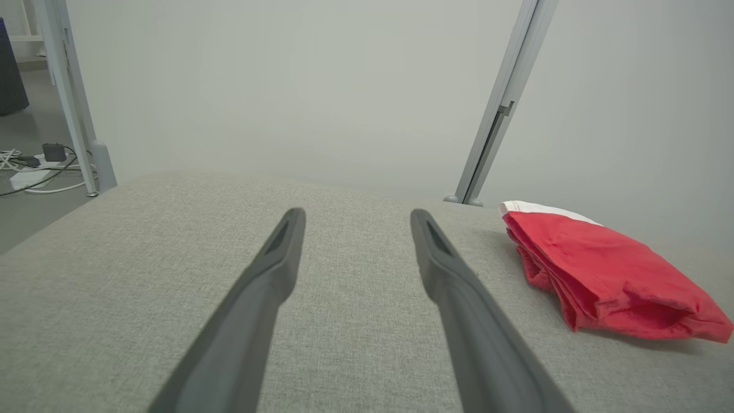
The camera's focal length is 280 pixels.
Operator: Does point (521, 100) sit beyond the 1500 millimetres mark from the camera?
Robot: nope
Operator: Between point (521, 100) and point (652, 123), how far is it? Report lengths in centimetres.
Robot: 33.6 centimetres
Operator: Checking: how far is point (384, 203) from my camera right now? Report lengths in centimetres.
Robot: 41.2 centimetres
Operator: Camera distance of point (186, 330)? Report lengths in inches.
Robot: 7.8 inches
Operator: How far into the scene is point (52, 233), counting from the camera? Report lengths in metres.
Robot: 0.271 metres
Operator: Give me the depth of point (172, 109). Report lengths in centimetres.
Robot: 69.2 centimetres
